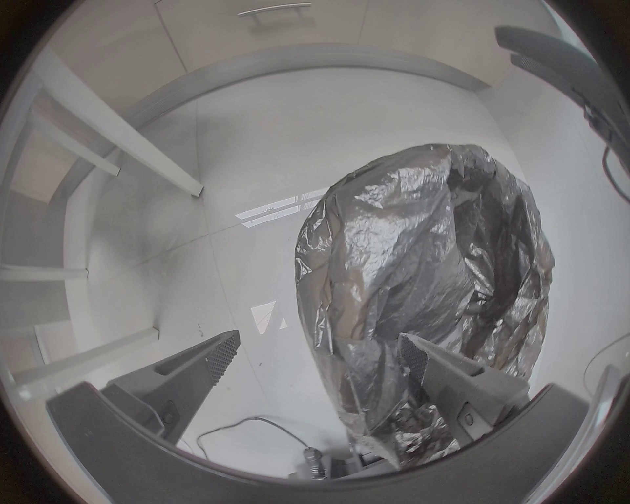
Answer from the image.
What is the distance between the camera and the surface at (231,153)? Measure in metres.
Around 0.324 meters.

What is the distance between the camera and the surface at (241,392)? Measure in metres.
Around 0.271 meters.

What is the distance between the camera and the surface at (191,123)? Measure in metres.
Around 0.326 meters.

What is the distance between the camera and the surface at (241,216)? Measure in metres.
Around 0.312 meters.

What is the distance between the camera and the surface at (202,242)? Measure in metres.
Around 0.300 meters.

What is the distance between the camera and the surface at (278,302)? Measure in metres.
Around 0.300 meters.

Depth of the surface at (231,262) from the viewer? Measure in metres.
It's roughly 0.301 meters from the lens.

Say how far the surface at (231,153) is from the surface at (241,216). Measure in metres.
Around 0.157 meters.

